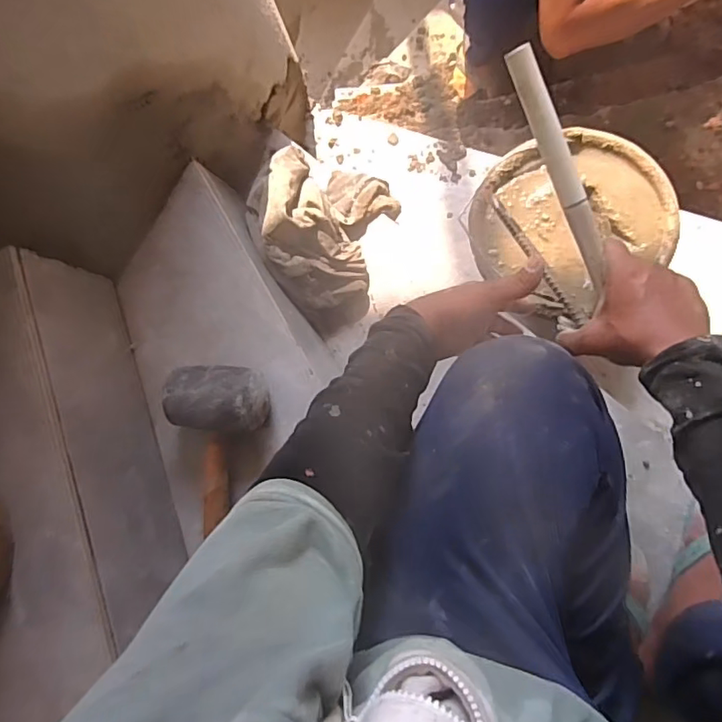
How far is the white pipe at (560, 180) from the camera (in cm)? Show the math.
Edge pixels: (513, 49), (603, 284)
Actual size ≈ 21.4 cm
Size in the image = √((603 - 513)² + (284 - 49)²) = 252 px
Focal length ≈ 540 px
Depth = focal length × actual size / size in the image = 540 × 21.4 / 252 = 45.9 cm
